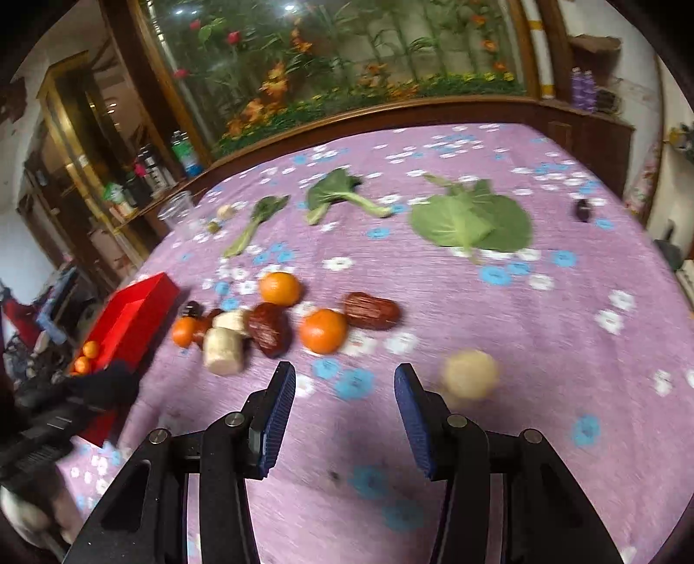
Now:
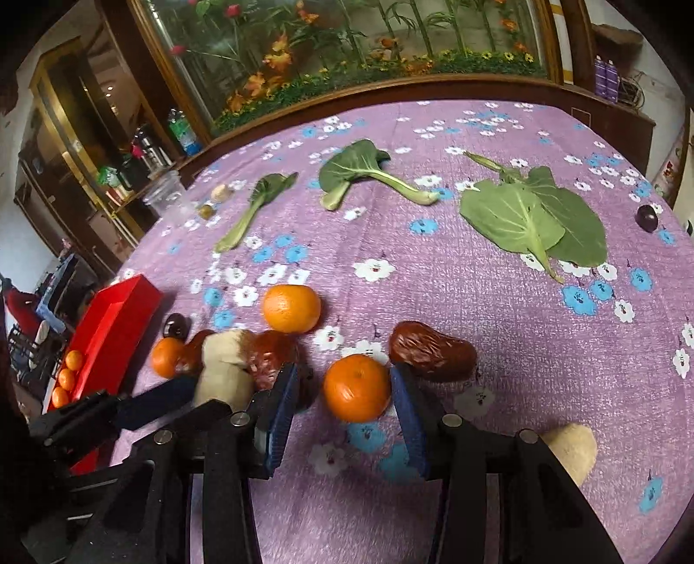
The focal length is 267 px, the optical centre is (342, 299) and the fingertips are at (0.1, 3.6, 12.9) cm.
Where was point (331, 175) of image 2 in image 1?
[314, 198]
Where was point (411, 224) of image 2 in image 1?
[368, 232]
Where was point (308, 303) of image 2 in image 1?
[292, 284]
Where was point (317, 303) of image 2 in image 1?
[298, 286]
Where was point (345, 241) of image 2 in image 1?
[320, 246]
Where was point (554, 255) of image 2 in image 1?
[479, 246]
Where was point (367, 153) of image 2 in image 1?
[342, 179]
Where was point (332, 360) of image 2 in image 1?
[306, 320]
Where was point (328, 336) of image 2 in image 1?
[305, 307]
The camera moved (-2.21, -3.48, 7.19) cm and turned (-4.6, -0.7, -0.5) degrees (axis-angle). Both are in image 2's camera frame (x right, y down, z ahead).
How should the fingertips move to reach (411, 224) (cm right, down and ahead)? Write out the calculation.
Match in image 1: (368, 232)
Lens distortion: too large to triangulate
Estimated depth ≈ 20.4 cm
Right of the camera ≈ 5.5 cm
Down from the camera ≈ -6.0 cm
Offset = (right, down, depth) - fingertips = (5.5, -6.0, 20.4) - (0.1, 3.6, 12.9) = (5.4, -9.6, 7.5) cm
Would closing now pinch that exact spot? no
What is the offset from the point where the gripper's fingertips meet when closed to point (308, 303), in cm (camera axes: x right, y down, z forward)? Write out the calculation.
Match in image 1: (292, 284)
Lens distortion: small
Corrected for the turn = (292, 284) rotated by (4.6, 0.7, 0.5) degrees = (295, 262)
Parallax in y = 262 - 303 = -41 px
Pixels from centre = 262 - 299 = -37 px
Depth = (focal length * move down - pixels from centre * move ahead) / parallax = (267 * (-3.48) - (-37) * 7.19) / (-41) = (-929.16 - (-266.03)) / (-41) = -663.13 / (-41) = 16.2 cm
Right of the camera = (x - centre x) * depth / focal length = (308 - 342) * 16.2 / 267 = -2.1 cm
Down from the camera = (y - centre y) * depth / focal length = (303 - 299) * 16.2 / 267 = 0.2 cm
Offset = (right, down, depth) - fingertips = (-2.1, 0.2, 16.2) - (0.1, 3.6, 12.9) = (-2.2, -3.4, 3.3) cm
Would closing now pinch that exact spot? no
